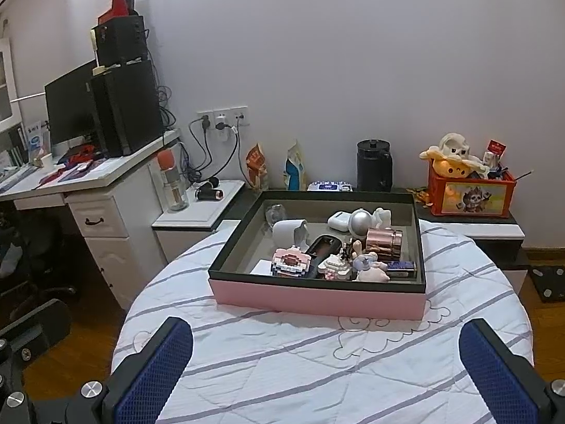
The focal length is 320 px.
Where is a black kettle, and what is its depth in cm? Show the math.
Position in the image: (373, 166)
Edge pixels: (356, 165), (392, 165)
Apparent size = 392 - 356 = 36 px
Physical size ≈ 14.2 cm
Depth = focal length × physical size / apparent size = 320 × 14.2 / 36 = 126.2 cm
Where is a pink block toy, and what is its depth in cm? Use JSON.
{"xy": [290, 262], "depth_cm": 43.8}
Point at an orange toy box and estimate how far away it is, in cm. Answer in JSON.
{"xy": [472, 191], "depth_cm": 108.7}
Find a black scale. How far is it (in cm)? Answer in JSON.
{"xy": [552, 283], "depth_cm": 128.6}
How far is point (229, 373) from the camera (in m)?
0.33
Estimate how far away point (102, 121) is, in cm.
100.4
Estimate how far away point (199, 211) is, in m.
1.24
